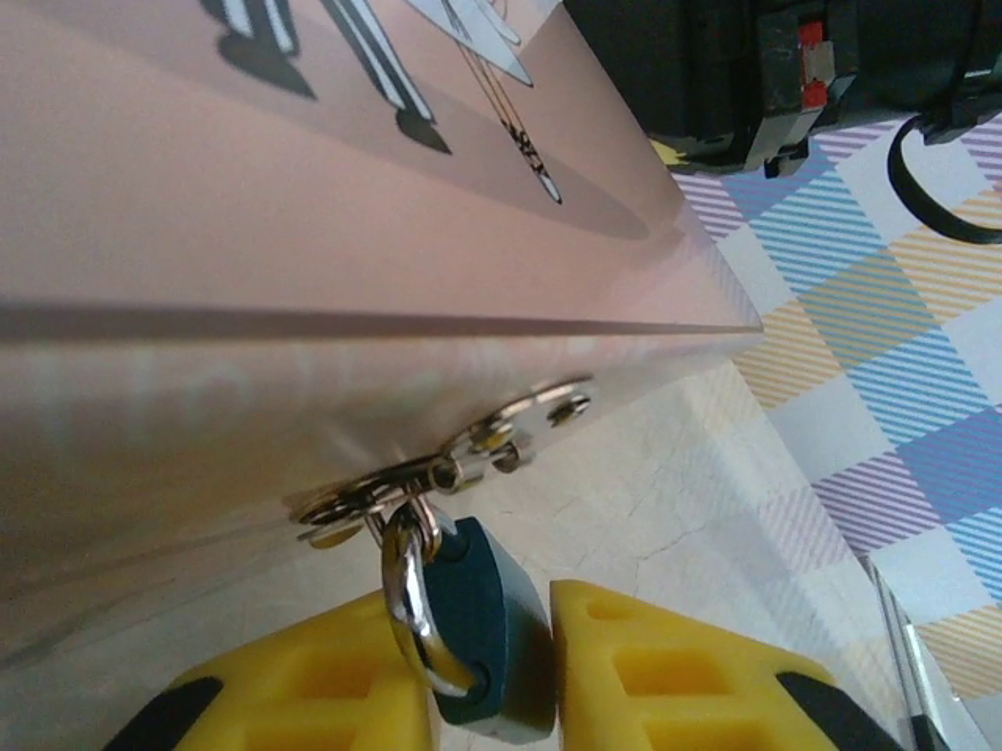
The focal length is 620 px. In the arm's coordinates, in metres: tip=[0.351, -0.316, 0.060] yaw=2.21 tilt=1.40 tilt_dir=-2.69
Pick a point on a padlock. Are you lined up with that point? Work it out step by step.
Padlock: at (467, 614)
Going straight down, the gripper lands at: (327, 688)
Gap right in the picture ≈ -0.016 m (as if seen from straight overhead; perspective puts the point's pixel right of the landing spot)
Gap up in the picture ≈ -0.009 m (as if seen from straight overhead; perspective puts the point's pixel above the landing spot)
Picture right, in the arm's axes = (cos(yaw), sin(yaw)) = (cos(2.21), sin(2.21)) = (-0.597, 0.803)
Picture up, in the arm's axes = (-sin(yaw), cos(yaw)) = (-0.803, -0.597)
Move = gap right × picture right + gap up × picture up = -0.016 × (-0.597, 0.803) + (-0.009) × (-0.803, -0.597) = (0.017, -0.007) m
New position = tip + move = (0.351, -0.316) + (0.017, -0.007) = (0.368, -0.323) m
Length of the move = √(0.017² + (-0.007)²) = 0.018 m
Lined up (within 0.02 m)? 0.018 < 0.02, so yes
